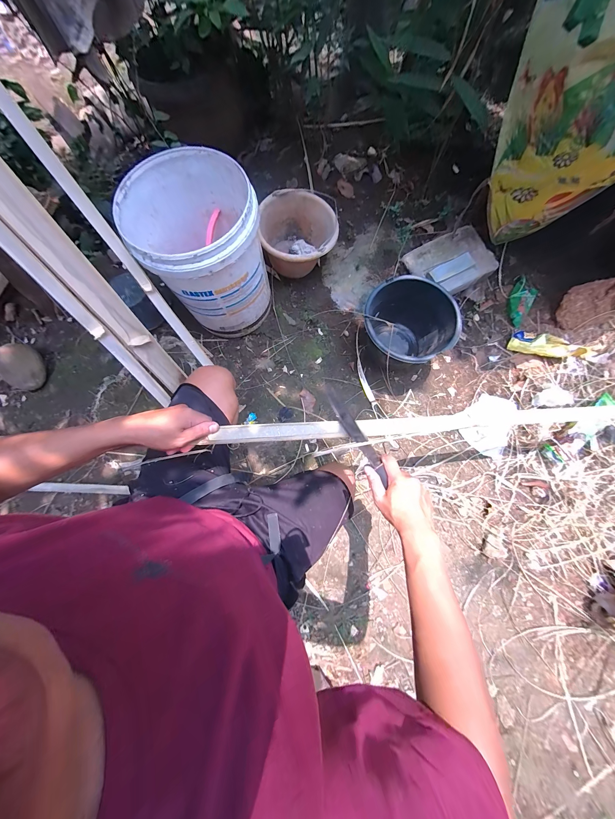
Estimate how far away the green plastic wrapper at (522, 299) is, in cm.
96.9
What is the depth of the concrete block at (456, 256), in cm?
96.2
